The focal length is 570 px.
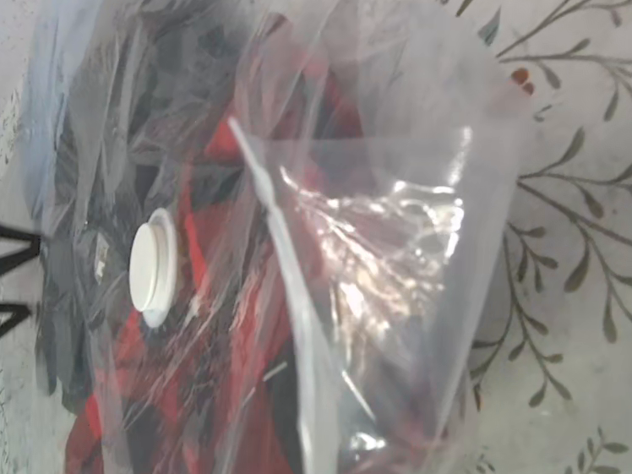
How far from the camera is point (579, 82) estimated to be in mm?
165

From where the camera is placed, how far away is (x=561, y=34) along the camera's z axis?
0.170 meters

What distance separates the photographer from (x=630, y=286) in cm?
15.0

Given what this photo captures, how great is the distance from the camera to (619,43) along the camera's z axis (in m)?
0.157

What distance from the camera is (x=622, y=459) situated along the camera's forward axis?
14.9cm

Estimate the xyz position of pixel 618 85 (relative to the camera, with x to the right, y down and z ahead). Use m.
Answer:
(0.085, -0.040, 0.157)

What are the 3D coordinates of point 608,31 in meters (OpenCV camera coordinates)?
(0.085, -0.056, 0.160)

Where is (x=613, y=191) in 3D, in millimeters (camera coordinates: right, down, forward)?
(83, -12, 155)

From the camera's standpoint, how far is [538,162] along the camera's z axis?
173mm

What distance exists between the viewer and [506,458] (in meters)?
0.173

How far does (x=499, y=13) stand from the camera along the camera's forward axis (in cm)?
18.8

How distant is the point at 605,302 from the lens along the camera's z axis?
15.5 centimetres
